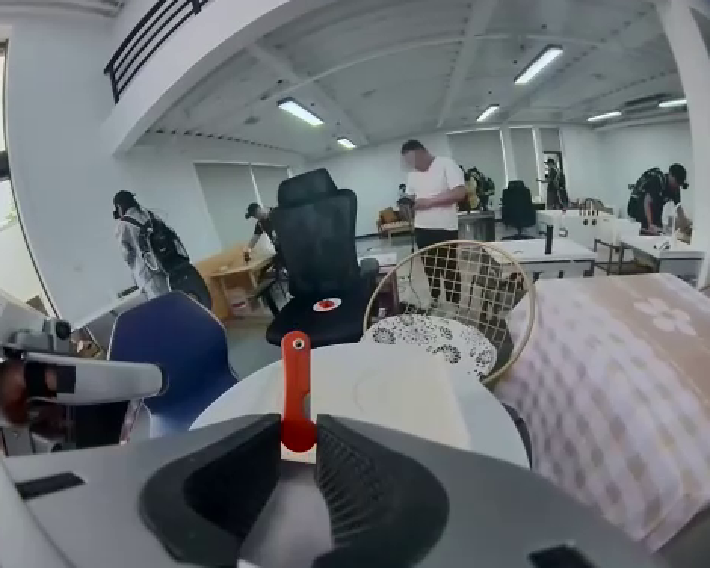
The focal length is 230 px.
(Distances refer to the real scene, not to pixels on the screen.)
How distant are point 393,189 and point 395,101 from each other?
193.7cm

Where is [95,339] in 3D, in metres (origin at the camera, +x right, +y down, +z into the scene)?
(-2.075, 0.414, 1.080)

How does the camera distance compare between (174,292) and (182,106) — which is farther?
(182,106)

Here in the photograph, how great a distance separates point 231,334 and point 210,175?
103.91 inches

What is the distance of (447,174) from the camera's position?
171.0 cm

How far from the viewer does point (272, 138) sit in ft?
13.241

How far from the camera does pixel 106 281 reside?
4.886 feet

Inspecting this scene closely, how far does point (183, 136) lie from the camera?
2.514 metres

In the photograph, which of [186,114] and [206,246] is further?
[206,246]

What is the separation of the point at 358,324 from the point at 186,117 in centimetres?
339.1

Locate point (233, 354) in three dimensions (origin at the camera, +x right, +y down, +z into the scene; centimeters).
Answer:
(-131.9, 77.2, 218.8)

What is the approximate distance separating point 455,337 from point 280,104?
292.5 centimetres

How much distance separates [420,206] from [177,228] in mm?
2932

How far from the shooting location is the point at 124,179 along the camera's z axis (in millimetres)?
1708

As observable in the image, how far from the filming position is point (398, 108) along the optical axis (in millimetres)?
3905

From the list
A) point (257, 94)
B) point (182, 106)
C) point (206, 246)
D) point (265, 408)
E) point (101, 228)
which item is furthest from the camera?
point (206, 246)

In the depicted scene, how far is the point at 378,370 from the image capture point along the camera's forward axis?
0.278m

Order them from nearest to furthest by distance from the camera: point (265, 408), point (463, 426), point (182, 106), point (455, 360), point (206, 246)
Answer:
point (463, 426), point (265, 408), point (455, 360), point (182, 106), point (206, 246)

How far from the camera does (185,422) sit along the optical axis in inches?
21.31

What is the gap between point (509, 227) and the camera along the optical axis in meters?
4.102

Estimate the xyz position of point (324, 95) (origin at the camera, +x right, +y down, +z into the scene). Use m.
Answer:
(-0.319, -2.775, 2.875)

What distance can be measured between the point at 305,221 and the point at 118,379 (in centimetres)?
124.6

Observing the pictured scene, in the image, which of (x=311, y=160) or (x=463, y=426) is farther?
(x=311, y=160)
